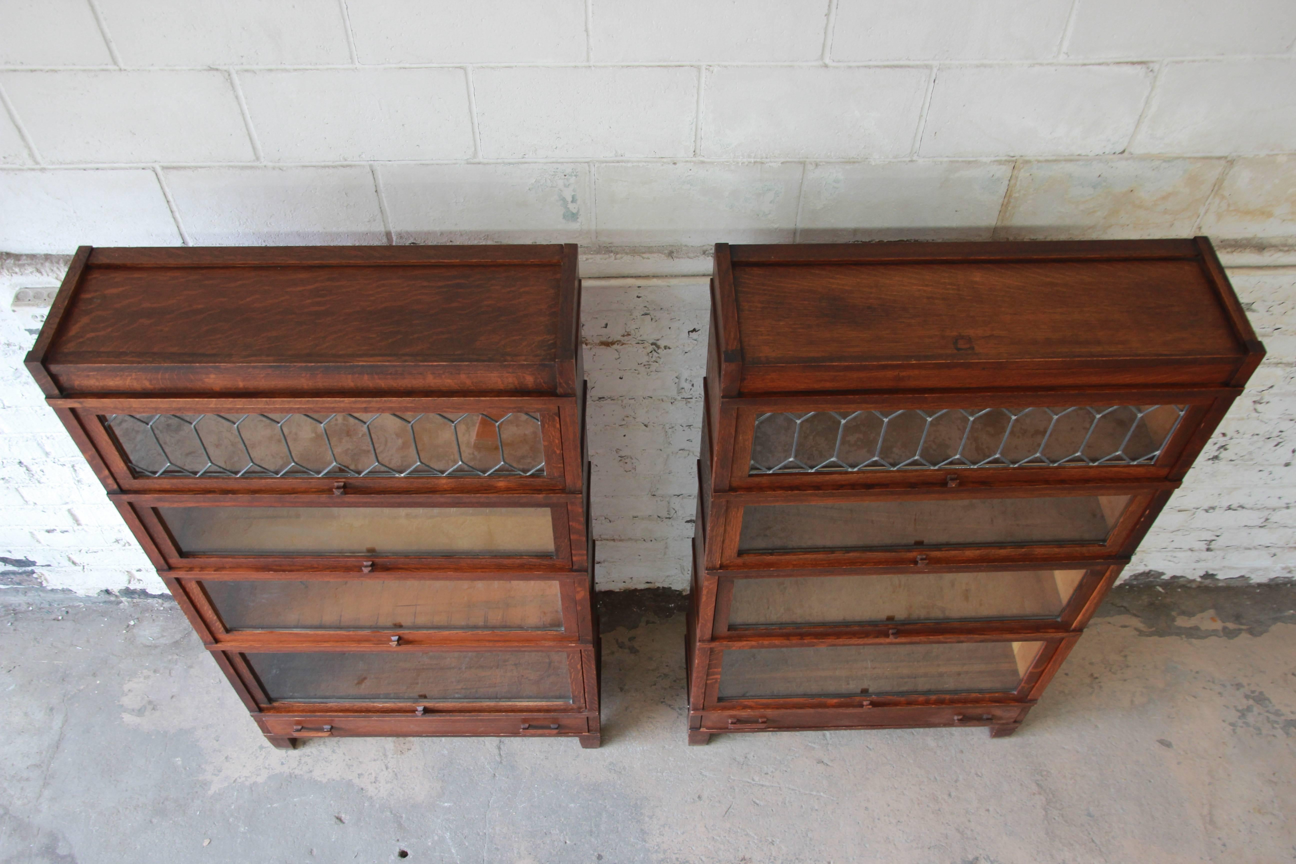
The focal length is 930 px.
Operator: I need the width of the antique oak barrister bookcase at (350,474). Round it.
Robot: Around 0.9 m.
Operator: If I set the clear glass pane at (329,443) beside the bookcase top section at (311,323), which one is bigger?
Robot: The bookcase top section.
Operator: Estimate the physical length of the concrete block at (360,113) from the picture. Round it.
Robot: Around 0.4 m.
